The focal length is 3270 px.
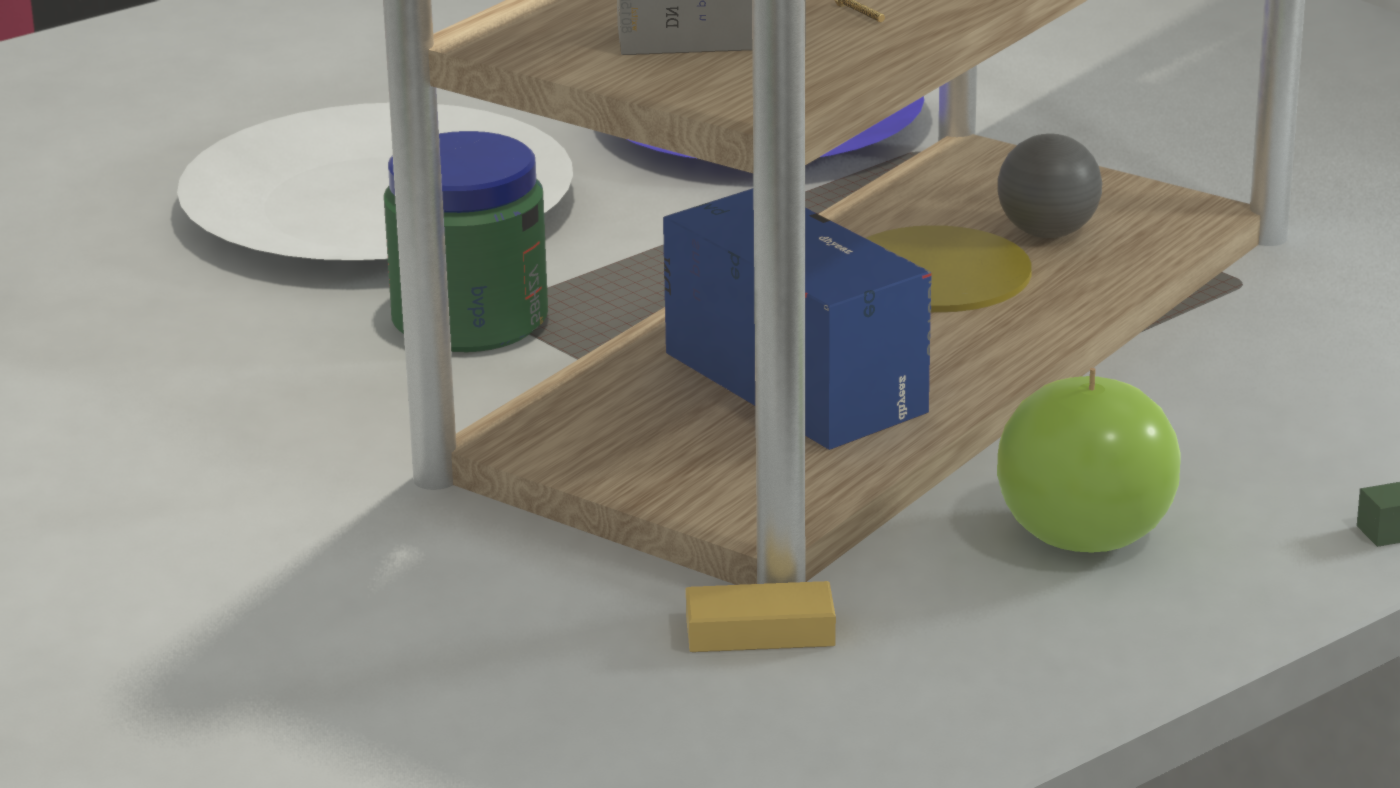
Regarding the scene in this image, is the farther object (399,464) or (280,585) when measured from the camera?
(399,464)

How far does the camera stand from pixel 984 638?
144.8 centimetres

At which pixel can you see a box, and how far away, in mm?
[843, 317], 1542 mm

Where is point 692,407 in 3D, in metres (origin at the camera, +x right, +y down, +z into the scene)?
(-0.004, 0.007, 1.611)

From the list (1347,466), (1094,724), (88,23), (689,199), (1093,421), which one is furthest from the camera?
(88,23)

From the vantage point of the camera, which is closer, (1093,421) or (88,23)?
(1093,421)

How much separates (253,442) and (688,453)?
22.3cm

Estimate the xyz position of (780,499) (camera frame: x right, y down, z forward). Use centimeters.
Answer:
(3.6, 4.7, 144.3)

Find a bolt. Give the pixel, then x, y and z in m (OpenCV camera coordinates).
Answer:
(861, 9), at (0.074, -0.177, 1.505)

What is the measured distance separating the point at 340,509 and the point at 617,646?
186 mm

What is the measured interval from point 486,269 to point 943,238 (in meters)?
0.260

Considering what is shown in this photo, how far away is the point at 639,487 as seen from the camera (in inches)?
60.61

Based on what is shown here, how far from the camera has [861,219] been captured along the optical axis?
5.935 ft

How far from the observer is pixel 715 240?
1.601 meters

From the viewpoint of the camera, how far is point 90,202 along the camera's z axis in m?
1.890

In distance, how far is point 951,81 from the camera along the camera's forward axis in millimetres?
1896

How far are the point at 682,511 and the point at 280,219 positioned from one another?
17.14 inches

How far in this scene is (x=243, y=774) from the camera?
53.59 inches

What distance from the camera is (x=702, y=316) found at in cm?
162.6
